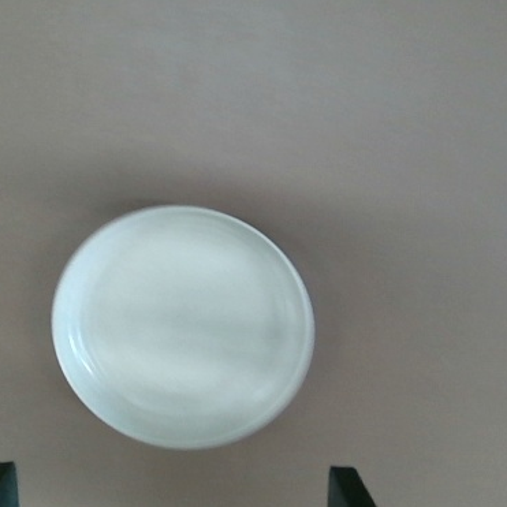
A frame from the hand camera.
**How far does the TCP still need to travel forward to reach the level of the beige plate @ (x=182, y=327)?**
The beige plate @ (x=182, y=327): 0.264 m.

